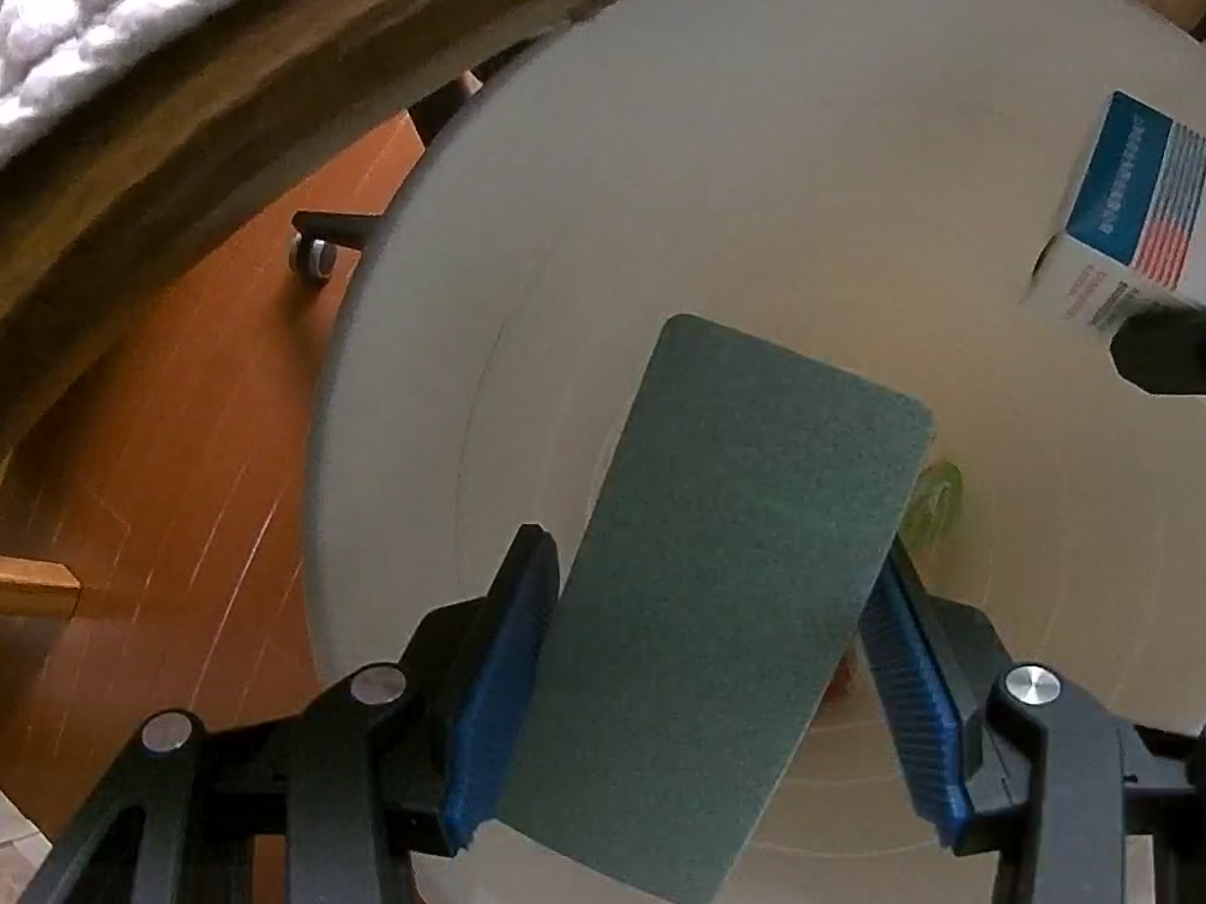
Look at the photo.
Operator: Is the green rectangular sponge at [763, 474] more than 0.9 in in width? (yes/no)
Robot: Yes.
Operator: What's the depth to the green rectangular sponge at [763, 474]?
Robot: The green rectangular sponge at [763, 474] sits about 9.3 cm away.
